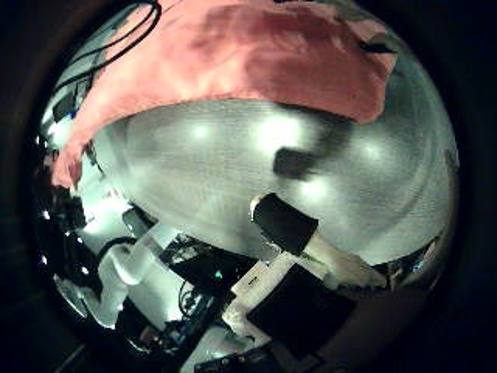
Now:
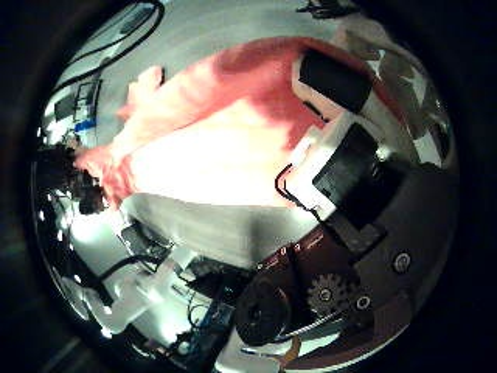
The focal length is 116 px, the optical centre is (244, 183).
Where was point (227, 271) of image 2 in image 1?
[215, 253]
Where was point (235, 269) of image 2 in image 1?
[223, 252]
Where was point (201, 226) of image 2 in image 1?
[153, 175]
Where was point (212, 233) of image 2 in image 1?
[165, 186]
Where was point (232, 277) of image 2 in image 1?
[222, 261]
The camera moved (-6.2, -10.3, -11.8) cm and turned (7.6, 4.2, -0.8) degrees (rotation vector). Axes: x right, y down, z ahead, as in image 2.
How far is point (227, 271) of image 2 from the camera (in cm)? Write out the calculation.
Same point in image 1: (215, 253)
Lens distortion: too large to triangulate
Depth ~ 47.6 cm
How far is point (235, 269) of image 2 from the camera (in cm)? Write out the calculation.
Same point in image 1: (223, 252)
Lens distortion: too large to triangulate
Depth ~ 47.5 cm
